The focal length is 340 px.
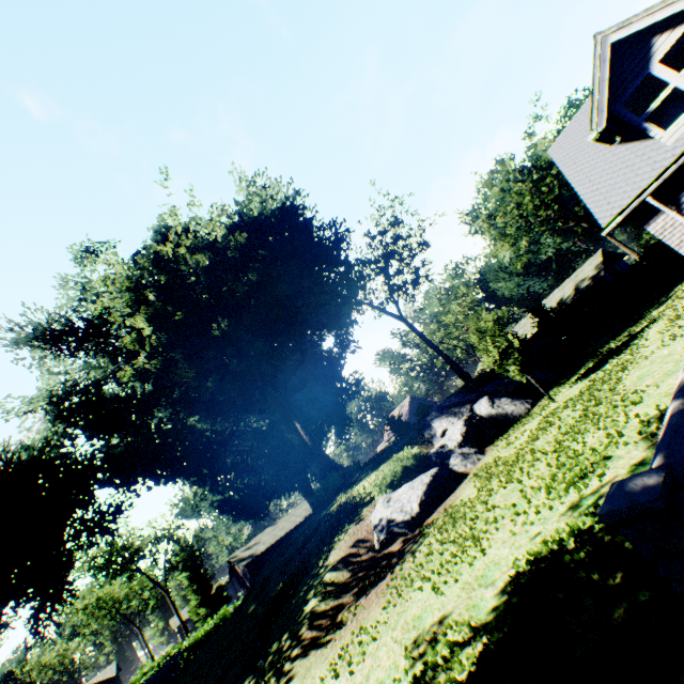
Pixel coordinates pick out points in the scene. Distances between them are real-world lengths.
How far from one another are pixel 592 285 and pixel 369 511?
36.3m

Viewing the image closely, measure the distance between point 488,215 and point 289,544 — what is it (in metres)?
50.6

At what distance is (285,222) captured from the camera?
28.3 meters

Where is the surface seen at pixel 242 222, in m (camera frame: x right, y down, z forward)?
(-8.91, -10.63, 30.50)

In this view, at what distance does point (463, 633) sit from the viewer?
4.62m

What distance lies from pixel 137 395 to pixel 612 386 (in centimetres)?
2930

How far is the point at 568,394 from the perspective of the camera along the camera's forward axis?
13.8 m

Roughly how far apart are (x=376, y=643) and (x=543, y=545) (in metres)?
3.64

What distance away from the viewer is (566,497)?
5.90m

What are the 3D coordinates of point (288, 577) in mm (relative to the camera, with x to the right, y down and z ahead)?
(-2510, 10960, 15906)

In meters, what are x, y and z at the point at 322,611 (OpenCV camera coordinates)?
(-0.57, 7.84, 9.94)

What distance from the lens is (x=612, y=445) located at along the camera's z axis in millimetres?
6410

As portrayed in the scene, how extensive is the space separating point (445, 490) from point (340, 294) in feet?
77.3

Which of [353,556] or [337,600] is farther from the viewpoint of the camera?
[353,556]

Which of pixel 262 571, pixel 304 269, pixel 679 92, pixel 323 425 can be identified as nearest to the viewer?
pixel 679 92

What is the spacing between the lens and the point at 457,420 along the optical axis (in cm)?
1792

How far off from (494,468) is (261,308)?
22.4 metres

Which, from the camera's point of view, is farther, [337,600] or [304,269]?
[304,269]

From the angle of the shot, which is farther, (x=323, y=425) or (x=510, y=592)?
(x=323, y=425)

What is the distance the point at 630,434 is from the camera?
6270 mm

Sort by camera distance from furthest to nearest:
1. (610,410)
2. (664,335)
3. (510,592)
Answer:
(664,335), (610,410), (510,592)

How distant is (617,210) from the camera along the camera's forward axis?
9.51 meters

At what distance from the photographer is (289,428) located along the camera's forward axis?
32.2m
